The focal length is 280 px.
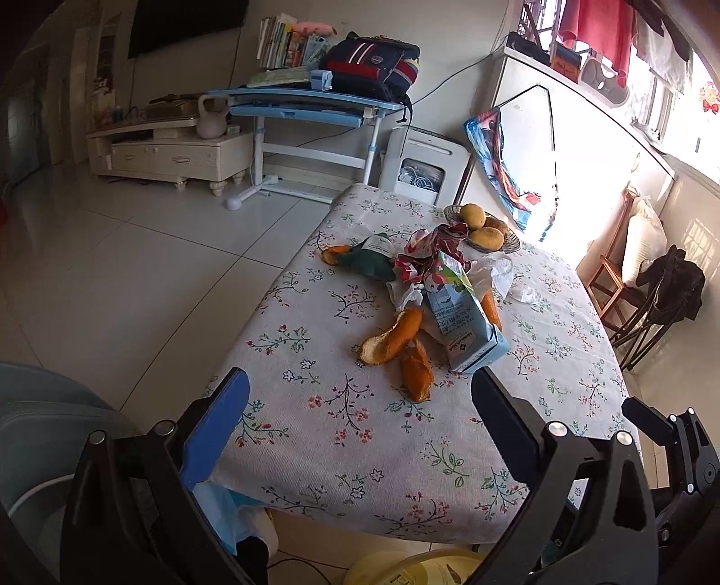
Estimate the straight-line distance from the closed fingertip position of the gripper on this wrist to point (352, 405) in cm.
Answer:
8.1

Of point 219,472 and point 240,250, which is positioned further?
point 240,250

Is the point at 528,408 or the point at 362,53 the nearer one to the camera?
the point at 528,408

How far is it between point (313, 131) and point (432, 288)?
134.8cm

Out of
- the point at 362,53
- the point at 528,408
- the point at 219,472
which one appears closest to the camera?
the point at 528,408

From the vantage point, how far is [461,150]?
3.321 feet

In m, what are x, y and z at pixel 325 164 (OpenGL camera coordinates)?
(-0.176, 0.682, -1.370)

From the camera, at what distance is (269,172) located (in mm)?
1461

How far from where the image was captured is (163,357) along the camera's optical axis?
0.60m

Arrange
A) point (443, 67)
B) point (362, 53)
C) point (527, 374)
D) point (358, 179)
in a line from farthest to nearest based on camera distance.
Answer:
point (358, 179), point (443, 67), point (362, 53), point (527, 374)

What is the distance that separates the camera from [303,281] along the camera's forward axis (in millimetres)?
282

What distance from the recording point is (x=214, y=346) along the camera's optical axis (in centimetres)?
66.5

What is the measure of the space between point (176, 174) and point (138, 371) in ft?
3.77

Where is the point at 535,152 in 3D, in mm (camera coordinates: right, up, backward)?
(744, 590, -884)

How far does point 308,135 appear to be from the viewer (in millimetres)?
1284

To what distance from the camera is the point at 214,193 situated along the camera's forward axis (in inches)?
48.59

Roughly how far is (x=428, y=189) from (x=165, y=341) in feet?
3.86

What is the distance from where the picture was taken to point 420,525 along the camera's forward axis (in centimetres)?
13.7

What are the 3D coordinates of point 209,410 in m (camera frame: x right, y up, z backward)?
(-0.049, -0.039, -0.076)

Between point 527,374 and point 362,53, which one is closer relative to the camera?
point 527,374

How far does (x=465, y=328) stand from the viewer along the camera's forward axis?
0.22 m

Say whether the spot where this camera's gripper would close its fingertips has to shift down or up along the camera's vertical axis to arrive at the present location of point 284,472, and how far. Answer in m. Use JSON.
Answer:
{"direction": "down", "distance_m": 0.081}

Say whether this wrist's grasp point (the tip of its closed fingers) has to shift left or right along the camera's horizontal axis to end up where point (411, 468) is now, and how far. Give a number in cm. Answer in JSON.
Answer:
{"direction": "right", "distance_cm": 3.7}

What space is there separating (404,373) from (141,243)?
120.9cm

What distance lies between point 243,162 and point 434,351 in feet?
4.74

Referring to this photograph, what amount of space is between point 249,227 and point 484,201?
1038mm

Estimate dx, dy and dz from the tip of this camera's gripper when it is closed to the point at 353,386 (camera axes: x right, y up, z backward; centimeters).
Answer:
(-0.4, -3.8, -7.7)
